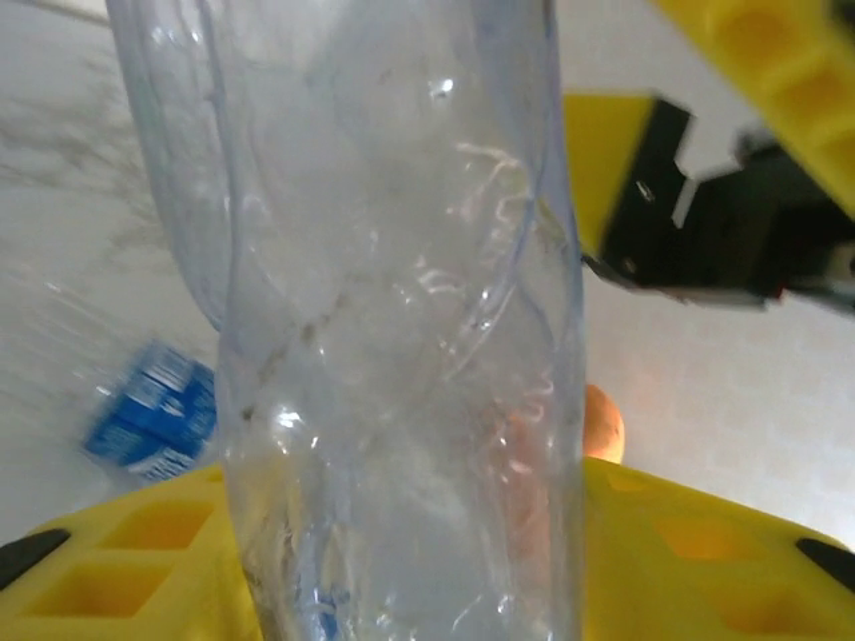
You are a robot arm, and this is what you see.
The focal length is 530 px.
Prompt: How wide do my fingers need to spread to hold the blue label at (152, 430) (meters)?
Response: 0.047 m or so.

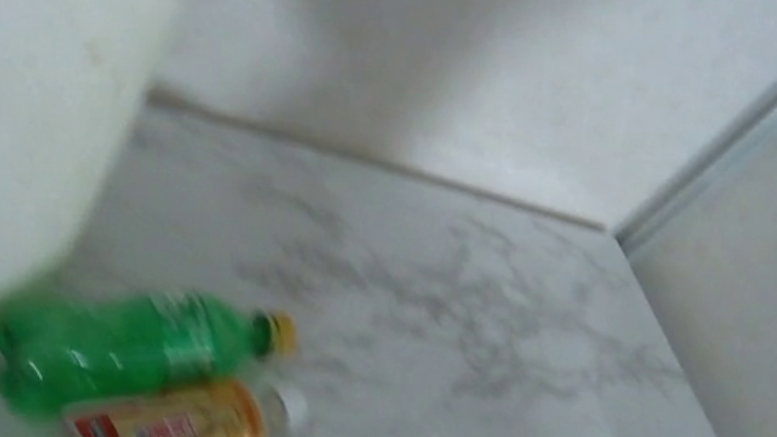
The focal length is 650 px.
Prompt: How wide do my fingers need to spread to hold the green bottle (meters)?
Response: 0.056 m or so.

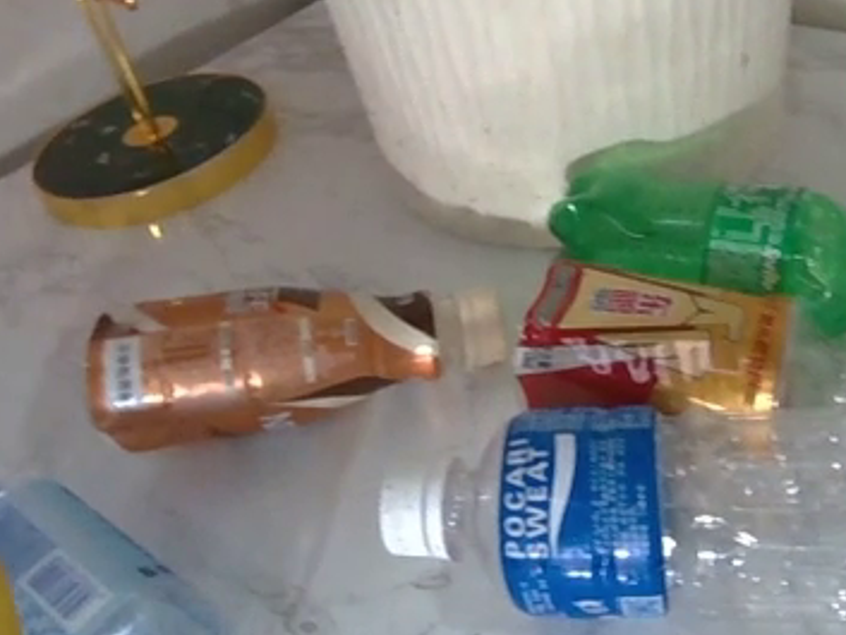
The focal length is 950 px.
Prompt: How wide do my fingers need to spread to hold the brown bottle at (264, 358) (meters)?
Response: 0.052 m or so.

